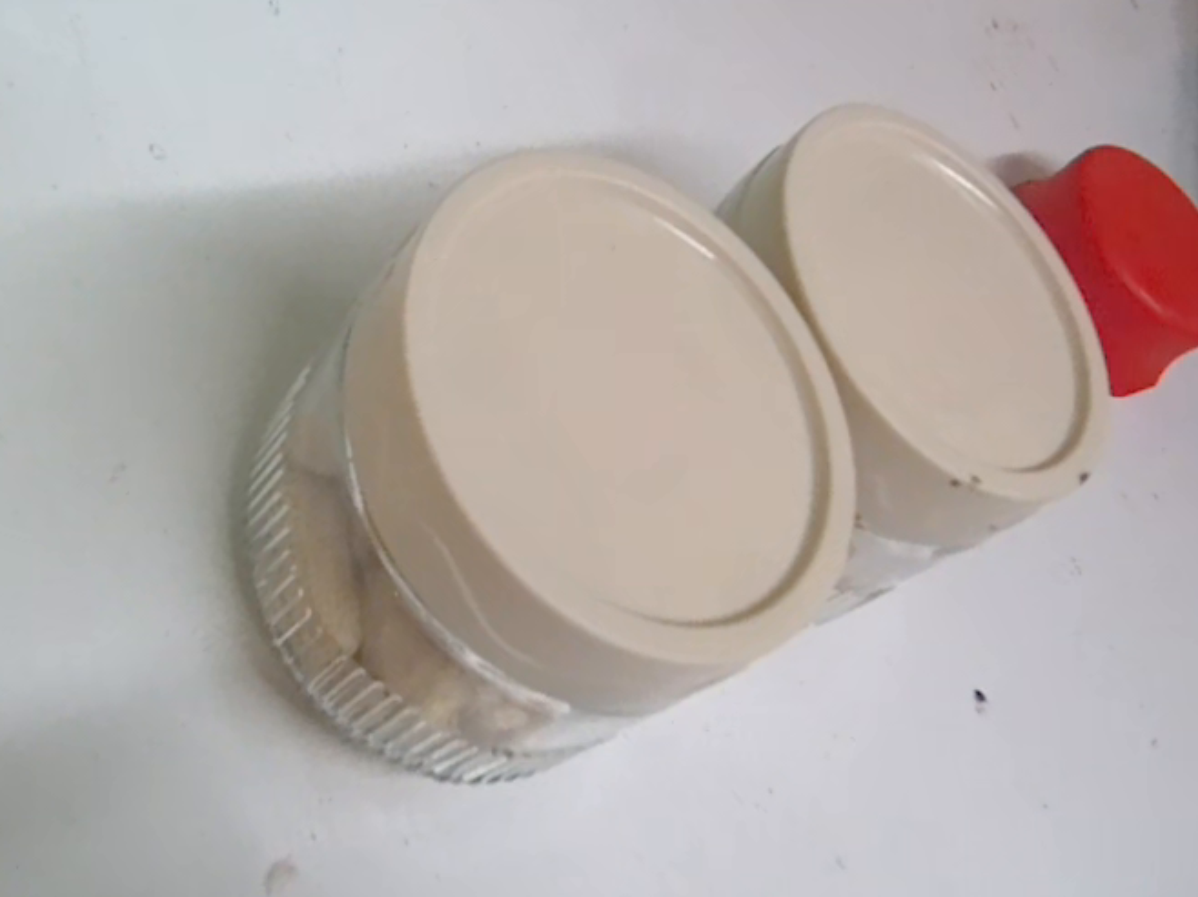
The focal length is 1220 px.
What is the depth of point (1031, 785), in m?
0.284
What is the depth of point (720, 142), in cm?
33.6
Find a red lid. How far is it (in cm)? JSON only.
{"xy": [1151, 272], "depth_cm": 35.5}
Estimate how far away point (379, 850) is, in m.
0.206
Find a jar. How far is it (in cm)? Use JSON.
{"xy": [556, 461], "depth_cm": 16.8}
